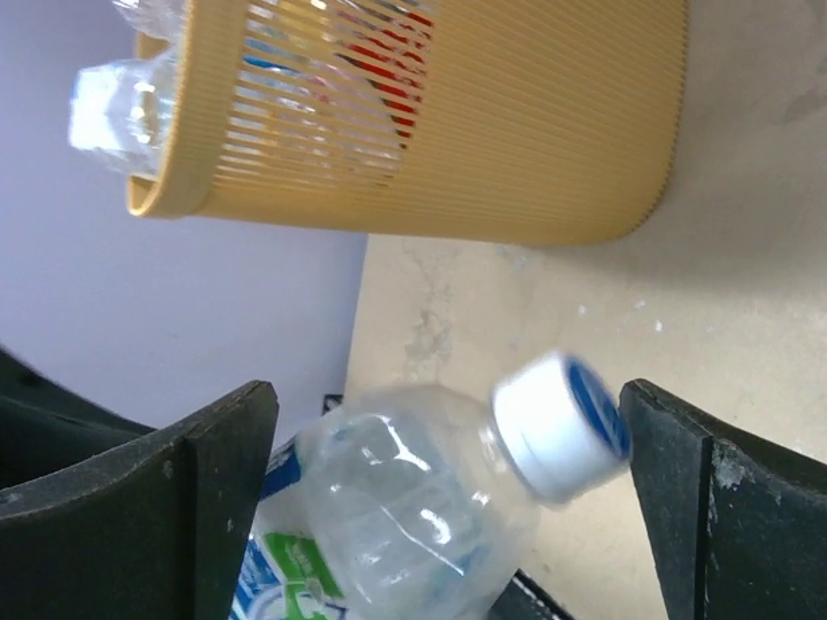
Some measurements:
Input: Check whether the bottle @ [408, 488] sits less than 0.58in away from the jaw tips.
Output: No
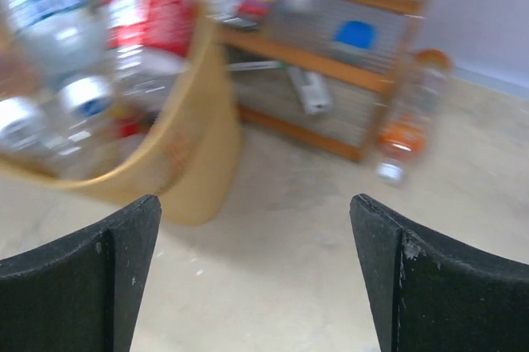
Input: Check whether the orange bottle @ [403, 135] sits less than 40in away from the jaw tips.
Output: Yes
